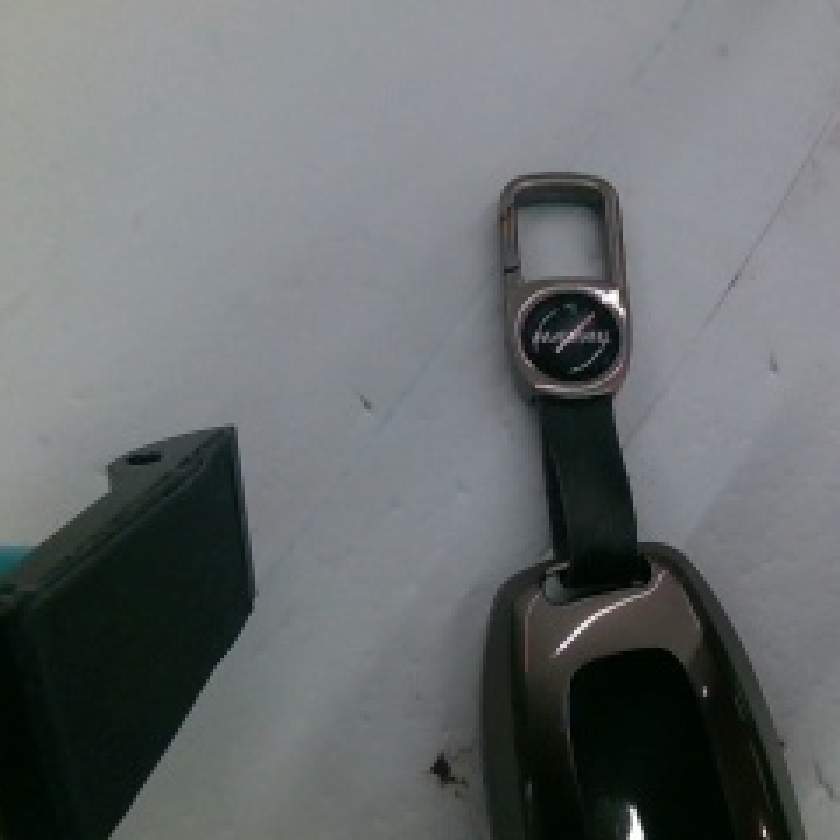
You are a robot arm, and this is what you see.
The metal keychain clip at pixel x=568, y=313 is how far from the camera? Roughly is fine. 5 in
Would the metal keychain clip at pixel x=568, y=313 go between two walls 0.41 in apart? no
